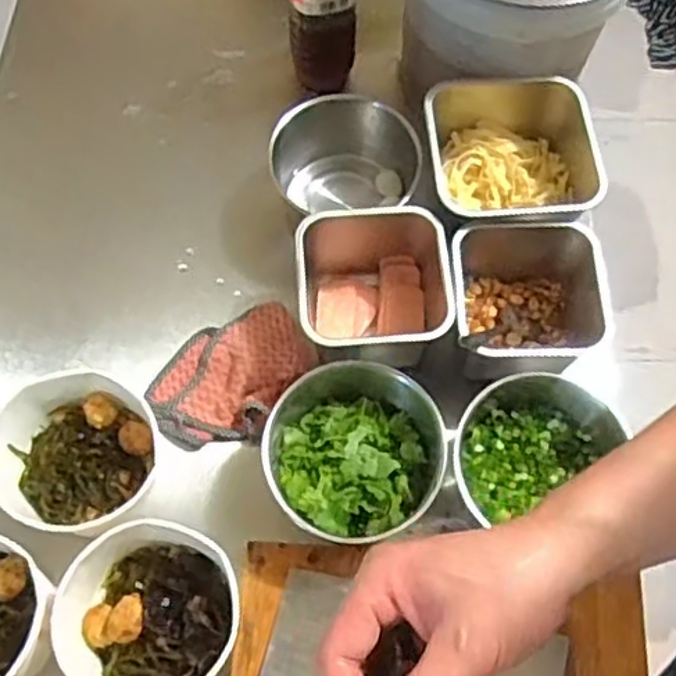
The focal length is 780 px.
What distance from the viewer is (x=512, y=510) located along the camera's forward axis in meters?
0.600

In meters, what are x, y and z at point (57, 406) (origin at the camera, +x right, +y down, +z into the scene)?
(-0.213, 0.051, 0.607)

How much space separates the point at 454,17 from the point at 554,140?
0.577 ft

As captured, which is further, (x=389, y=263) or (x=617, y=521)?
(x=389, y=263)

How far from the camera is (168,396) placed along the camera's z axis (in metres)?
0.660

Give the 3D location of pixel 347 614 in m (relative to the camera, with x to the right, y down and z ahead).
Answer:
(0.005, 0.132, 0.376)

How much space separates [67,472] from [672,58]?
1909 mm

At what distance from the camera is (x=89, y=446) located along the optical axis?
1.969 ft

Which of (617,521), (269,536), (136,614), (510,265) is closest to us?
(617,521)

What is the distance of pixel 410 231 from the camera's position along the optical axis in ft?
2.141

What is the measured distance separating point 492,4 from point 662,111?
148.5 centimetres

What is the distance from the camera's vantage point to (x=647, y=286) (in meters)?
1.651

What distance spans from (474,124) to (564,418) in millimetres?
287

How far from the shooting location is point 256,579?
0.591m

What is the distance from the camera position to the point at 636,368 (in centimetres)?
155.6

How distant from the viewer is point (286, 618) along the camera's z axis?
577mm

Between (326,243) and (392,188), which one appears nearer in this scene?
(326,243)

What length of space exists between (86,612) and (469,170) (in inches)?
18.93

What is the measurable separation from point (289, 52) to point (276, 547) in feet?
1.609

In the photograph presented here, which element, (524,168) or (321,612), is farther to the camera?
(524,168)

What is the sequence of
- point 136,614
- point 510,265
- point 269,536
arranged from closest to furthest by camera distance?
point 136,614
point 269,536
point 510,265

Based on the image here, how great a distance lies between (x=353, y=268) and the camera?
697 mm

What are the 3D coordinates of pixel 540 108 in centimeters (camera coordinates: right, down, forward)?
(18.5, -20.9, 70.0)
